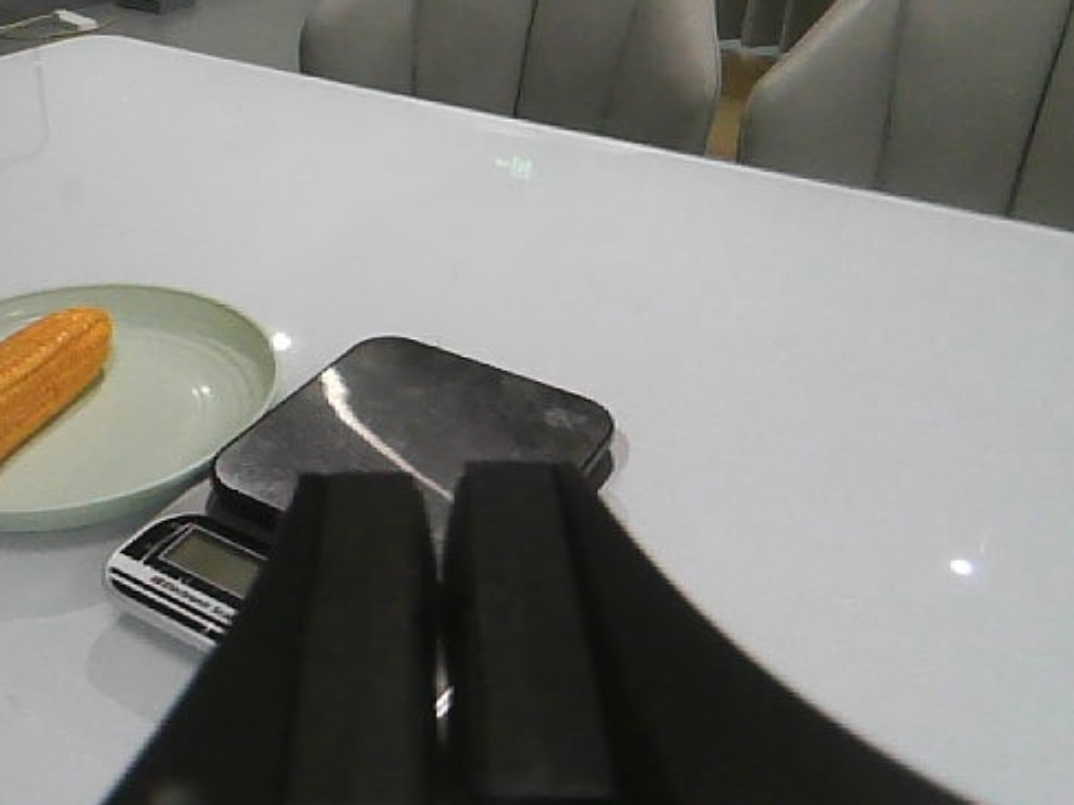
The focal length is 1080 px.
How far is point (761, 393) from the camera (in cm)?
57.3
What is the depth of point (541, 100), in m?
1.255
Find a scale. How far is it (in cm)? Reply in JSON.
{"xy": [402, 404], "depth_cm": 48.9}
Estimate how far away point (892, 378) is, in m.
0.590
